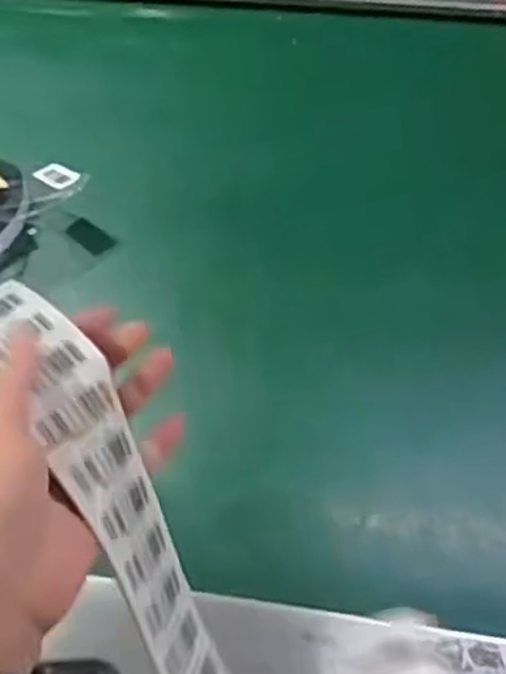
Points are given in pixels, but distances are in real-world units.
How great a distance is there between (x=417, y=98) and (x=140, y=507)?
65.4 cm

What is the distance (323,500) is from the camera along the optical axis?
0.63m

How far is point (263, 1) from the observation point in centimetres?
104.9

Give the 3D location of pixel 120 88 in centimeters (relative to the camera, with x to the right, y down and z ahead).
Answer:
(-15.3, -29.0, 97.1)

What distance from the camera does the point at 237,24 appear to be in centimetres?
103.3

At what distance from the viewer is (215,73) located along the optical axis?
0.98 metres

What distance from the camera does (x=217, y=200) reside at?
85.0 cm

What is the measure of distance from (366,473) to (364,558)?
0.07m

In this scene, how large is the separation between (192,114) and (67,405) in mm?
629

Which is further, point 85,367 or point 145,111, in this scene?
point 145,111

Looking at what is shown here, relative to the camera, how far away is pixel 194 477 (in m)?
0.63

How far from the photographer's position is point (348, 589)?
1.907ft

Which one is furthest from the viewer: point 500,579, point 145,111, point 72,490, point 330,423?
point 145,111

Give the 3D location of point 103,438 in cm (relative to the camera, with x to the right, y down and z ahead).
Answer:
(-6.8, 4.6, 39.1)

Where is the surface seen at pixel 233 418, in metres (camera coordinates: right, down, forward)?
(-0.015, 0.064, 0.668)

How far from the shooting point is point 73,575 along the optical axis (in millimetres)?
356

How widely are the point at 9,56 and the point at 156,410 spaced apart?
59.0 centimetres

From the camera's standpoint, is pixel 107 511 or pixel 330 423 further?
pixel 330 423

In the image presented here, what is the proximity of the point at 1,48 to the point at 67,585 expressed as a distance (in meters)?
0.87

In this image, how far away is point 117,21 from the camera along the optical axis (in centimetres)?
107.0

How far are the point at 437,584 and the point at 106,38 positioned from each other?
77.9 centimetres

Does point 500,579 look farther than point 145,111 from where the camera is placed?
No

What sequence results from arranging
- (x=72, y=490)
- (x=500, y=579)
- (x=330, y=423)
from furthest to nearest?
(x=330, y=423), (x=500, y=579), (x=72, y=490)
